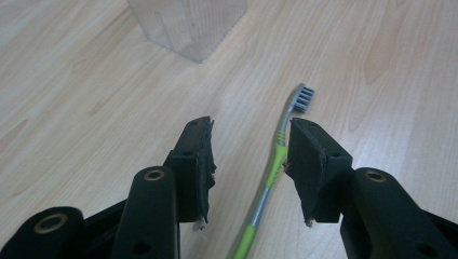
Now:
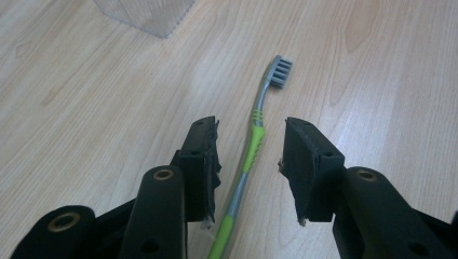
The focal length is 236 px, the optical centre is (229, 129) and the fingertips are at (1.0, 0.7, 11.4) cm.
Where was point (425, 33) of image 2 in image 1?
[440, 71]
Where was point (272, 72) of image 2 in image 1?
[296, 98]
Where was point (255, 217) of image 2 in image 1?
[274, 230]
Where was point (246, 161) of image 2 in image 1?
[269, 176]
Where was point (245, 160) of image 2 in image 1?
[268, 175]
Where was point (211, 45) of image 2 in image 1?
[240, 71]
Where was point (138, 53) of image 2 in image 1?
[176, 74]
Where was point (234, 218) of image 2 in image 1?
[256, 228]
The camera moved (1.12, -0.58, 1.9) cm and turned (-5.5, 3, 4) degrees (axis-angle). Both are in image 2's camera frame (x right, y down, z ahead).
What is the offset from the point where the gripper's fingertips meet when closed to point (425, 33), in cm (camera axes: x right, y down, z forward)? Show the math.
In image 1: (440, 71)
Lens distortion: small
Corrected for the turn = (440, 71) rotated by (5.5, -3, -4) degrees = (420, 35)
Parallax in x = 420 - 425 = -5 px, too small to triangulate
Estimated depth ≈ 21.9 cm
Right of the camera ≈ 18.4 cm
Down from the camera ≈ -9.0 cm
Offset = (right, down, depth) - fingertips = (18.4, -9.0, 21.9) - (1.0, 0.7, 11.4) = (17.4, -9.7, 10.5) cm
Between the fingers? no
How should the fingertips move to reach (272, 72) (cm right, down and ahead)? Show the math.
In image 1: (296, 98)
Lens distortion: small
Corrected for the turn = (296, 98) rotated by (5.5, -3, -4) degrees = (281, 71)
Parallax in x = 281 - 272 = 9 px, too small to triangulate
Estimated depth ≈ 19.3 cm
Right of the camera = (x - centre x) · depth / focal length = (272 - 229) · 19.3 / 236 = 3.5 cm
Down from the camera = (y - centre y) · depth / focal length = (72 - 129) · 19.3 / 236 = -4.7 cm
Offset = (right, down, depth) - fingertips = (3.5, -4.7, 19.3) - (1.0, 0.7, 11.4) = (2.5, -5.4, 7.9) cm
Between the fingers? no
